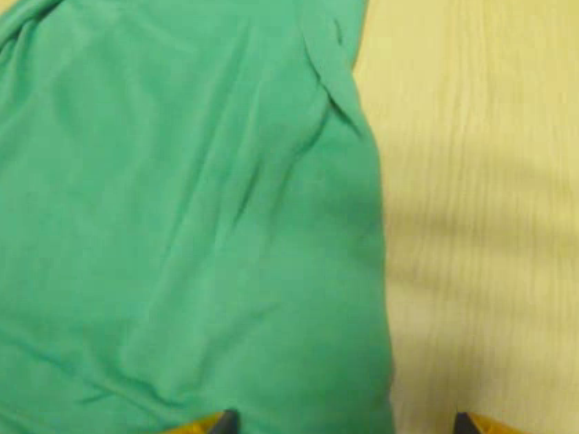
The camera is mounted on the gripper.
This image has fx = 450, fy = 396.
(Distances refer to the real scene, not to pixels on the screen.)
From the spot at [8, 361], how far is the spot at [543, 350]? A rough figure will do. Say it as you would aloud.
Two hundred twenty-two millimetres

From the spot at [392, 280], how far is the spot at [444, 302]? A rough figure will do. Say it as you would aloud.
Twenty-two millimetres

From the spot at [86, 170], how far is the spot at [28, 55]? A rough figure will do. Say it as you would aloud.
One hundred forty-eight millimetres

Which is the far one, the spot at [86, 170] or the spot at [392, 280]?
The spot at [86, 170]

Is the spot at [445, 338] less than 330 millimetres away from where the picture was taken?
Yes

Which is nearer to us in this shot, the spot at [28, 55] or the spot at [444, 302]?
The spot at [444, 302]

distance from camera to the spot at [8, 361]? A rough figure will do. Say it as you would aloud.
One hundred sixty-three millimetres

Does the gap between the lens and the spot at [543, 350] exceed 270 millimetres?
No

